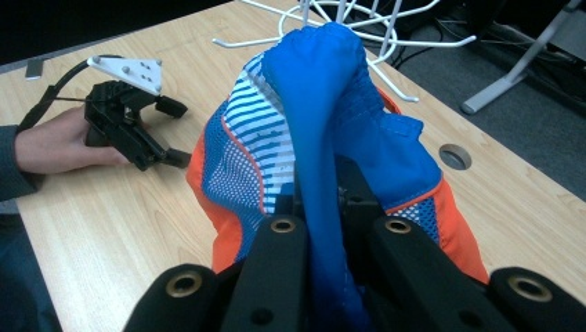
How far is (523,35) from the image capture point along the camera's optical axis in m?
1.750

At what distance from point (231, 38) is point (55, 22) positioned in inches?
43.86

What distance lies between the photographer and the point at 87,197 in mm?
372

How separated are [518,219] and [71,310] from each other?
54.1cm

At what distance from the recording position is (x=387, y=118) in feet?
0.437

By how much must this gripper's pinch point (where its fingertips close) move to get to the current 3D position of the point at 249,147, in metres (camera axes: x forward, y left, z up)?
(0.001, 0.025, 0.013)

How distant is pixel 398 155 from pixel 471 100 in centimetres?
152.1

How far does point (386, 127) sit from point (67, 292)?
36.2 cm

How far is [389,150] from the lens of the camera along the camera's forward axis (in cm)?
12.1

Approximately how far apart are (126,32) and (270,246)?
5.578 ft

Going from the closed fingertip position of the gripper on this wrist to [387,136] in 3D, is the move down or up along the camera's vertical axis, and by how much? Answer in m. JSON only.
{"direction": "up", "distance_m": 0.019}

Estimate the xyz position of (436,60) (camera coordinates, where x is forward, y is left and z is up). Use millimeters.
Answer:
(1616, -776, 570)

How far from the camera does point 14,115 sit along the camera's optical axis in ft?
1.443

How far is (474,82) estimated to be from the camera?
1533 mm

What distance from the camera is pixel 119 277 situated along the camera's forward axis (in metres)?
0.323

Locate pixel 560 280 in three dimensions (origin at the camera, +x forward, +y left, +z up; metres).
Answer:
(0.357, -0.320, -0.137)

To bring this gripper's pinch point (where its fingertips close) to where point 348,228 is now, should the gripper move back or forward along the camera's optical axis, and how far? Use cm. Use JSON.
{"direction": "back", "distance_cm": 3.3}

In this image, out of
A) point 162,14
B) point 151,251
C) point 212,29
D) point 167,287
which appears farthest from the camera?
point 162,14

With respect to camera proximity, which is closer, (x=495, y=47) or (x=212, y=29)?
(x=212, y=29)

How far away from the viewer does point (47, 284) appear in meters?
0.314

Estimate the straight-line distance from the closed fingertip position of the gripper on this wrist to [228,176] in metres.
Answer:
0.036

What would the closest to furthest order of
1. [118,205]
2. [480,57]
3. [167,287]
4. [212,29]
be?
1. [167,287]
2. [118,205]
3. [212,29]
4. [480,57]

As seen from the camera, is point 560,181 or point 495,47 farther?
point 495,47

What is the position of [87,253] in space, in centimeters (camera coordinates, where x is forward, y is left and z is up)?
(33.4, 23.0, -9.9)

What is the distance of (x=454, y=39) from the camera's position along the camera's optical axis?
1.731 metres
